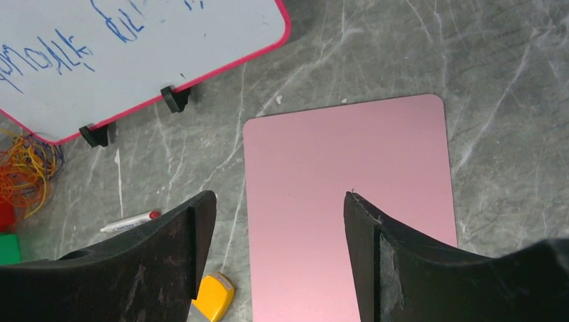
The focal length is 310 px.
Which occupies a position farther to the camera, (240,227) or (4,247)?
(4,247)

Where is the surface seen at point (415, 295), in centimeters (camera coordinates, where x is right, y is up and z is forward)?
(2.7, -2.7, 6.2)

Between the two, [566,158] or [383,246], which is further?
[566,158]

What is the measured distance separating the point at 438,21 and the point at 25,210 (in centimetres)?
66.8

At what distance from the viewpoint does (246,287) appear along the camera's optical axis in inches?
14.41

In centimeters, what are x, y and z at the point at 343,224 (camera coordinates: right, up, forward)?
(6.2, -6.7, 32.6)

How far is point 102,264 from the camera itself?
6.2 centimetres

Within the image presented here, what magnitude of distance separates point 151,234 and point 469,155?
290 millimetres

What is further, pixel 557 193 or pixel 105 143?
pixel 105 143

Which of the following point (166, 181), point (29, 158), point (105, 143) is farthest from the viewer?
point (29, 158)

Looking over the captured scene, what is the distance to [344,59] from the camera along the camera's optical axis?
1.103 ft

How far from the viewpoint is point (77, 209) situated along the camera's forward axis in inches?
18.96

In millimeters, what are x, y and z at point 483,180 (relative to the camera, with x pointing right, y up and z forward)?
(183, -18, 280)

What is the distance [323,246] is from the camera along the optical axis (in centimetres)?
33.2

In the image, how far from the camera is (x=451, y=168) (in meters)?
0.291

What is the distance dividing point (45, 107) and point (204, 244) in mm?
418

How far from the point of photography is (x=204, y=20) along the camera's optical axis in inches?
12.30

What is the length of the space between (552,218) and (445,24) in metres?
0.202

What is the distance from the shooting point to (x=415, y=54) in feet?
1.013

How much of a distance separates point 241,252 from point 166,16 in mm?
269

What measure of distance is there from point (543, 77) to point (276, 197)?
0.279 metres

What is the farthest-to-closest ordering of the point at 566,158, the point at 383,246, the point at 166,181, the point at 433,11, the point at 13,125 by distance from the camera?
the point at 13,125 > the point at 166,181 > the point at 433,11 > the point at 566,158 > the point at 383,246

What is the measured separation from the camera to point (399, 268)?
0.071 m
